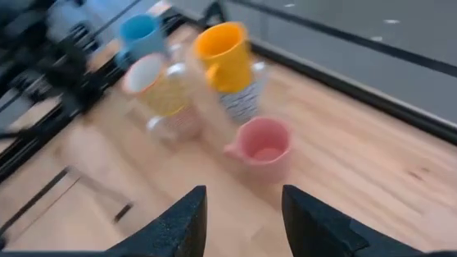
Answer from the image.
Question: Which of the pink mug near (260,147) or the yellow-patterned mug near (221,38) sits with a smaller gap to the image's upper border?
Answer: the yellow-patterned mug

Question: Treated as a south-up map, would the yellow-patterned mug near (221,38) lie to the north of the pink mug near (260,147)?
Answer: no

